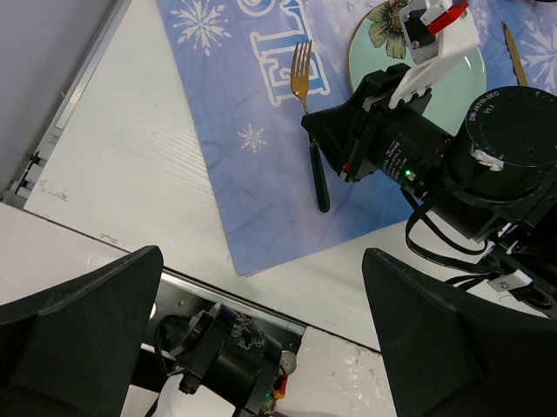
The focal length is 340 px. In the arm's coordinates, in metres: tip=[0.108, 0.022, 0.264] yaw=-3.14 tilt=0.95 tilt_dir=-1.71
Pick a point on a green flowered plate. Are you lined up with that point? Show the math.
Green flowered plate: pixel (378, 36)
Going straight down, the gripper lands at: (230, 239)
Offset right in the image ≈ 0.187 m
Offset up in the image ≈ 0.265 m
Image right, in the arm's axes = (cos(yaw), sin(yaw)) = (cos(-3.14), sin(-3.14)) = (-1.000, -0.002)
Image up, in the arm's axes = (-sin(yaw), cos(yaw)) = (0.002, -1.000)
Move = offset right × image right + offset up × image up = 0.187 × (-1.000, -0.002) + 0.265 × (0.002, -1.000) = (-0.186, -0.265) m
New position = tip + move = (0.108, 0.022) + (-0.186, -0.265) = (-0.078, -0.243) m
Distance to move = √((-0.186)² + (-0.265)²) = 0.324 m
Lined up (within 0.02 m)? 0.324 ≥ 0.02, so no
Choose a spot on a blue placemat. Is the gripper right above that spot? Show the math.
Blue placemat: pixel (232, 47)
Going straight down, the gripper lands at: (230, 239)
Offset right in the image ≈ 0.000 m
Offset up in the image ≈ 0.233 m
Image right, in the arm's axes = (cos(yaw), sin(yaw)) = (cos(-3.14), sin(-3.14)) = (-1.000, -0.002)
Image up, in the arm's axes = (-sin(yaw), cos(yaw)) = (0.002, -1.000)
Move = offset right × image right + offset up × image up = 0.000 × (-1.000, -0.002) + 0.233 × (0.002, -1.000) = (0.000, -0.233) m
New position = tip + move = (0.108, 0.022) + (0.000, -0.233) = (0.108, -0.211) m
Distance to move = √(0.000² + (-0.233)²) = 0.233 m
Lined up (within 0.02 m)? 0.233 ≥ 0.02, so no
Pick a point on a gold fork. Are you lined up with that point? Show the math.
Gold fork: pixel (302, 52)
Going straight down, the gripper lands at: (230, 239)
Offset right in the image ≈ 0.086 m
Offset up in the image ≈ 0.234 m
Image right, in the arm's axes = (cos(yaw), sin(yaw)) = (cos(-3.14), sin(-3.14)) = (-1.000, -0.002)
Image up, in the arm's axes = (-sin(yaw), cos(yaw)) = (0.002, -1.000)
Move = offset right × image right + offset up × image up = 0.086 × (-1.000, -0.002) + 0.234 × (0.002, -1.000) = (-0.086, -0.234) m
New position = tip + move = (0.108, 0.022) + (-0.086, -0.234) = (0.022, -0.212) m
Distance to move = √((-0.086)² + (-0.234)²) = 0.249 m
Lined up (within 0.02 m)? 0.249 ≥ 0.02, so no
